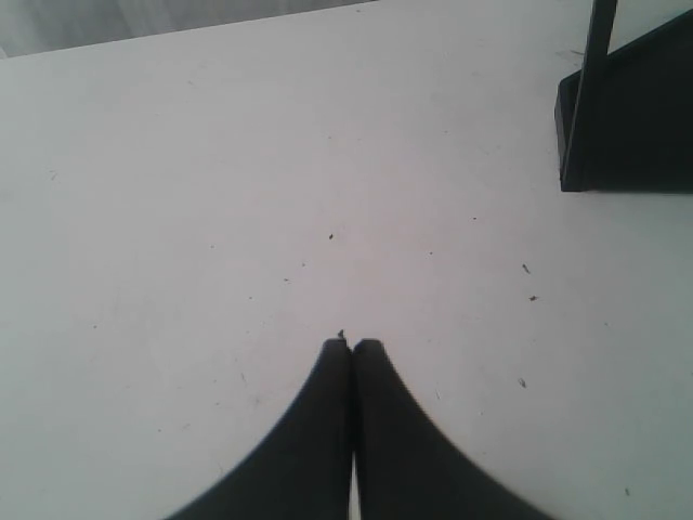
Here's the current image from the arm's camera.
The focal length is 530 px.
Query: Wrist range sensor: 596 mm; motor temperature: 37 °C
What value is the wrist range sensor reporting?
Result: The wrist range sensor is reporting 596 mm.
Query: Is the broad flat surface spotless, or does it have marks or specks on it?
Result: The surface has small dark specks scattered over it.
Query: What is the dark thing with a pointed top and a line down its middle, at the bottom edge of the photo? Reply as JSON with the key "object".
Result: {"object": "gripper"}
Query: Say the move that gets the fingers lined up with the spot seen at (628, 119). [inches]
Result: right 8.1 inches / up 0.5 inches
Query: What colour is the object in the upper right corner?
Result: The object in the upper right corner is black.
